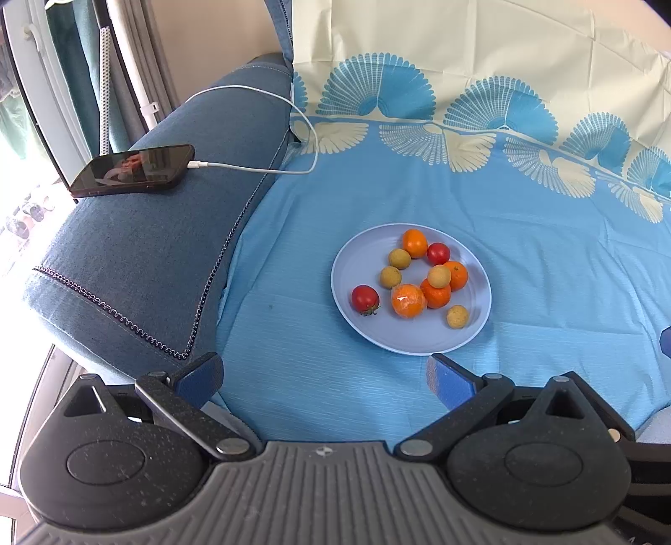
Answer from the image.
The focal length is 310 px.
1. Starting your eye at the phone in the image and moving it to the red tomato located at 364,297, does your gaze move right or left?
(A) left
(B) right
(B) right
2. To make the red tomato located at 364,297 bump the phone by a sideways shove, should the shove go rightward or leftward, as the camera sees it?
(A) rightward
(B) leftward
(B) leftward
